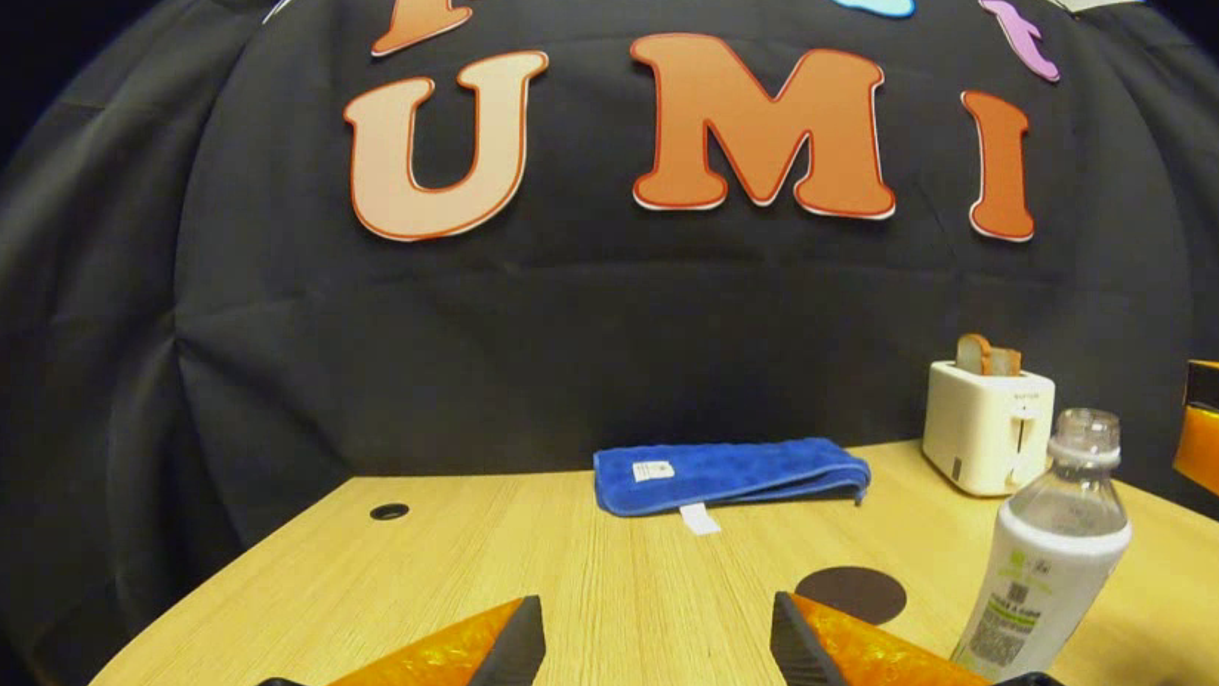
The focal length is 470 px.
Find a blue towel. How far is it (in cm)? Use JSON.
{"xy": [653, 476], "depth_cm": 61.0}
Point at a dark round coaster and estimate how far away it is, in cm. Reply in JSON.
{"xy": [863, 592], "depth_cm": 33.7}
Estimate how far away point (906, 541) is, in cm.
40.7
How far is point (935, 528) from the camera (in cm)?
42.2
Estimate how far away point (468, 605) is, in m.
0.36
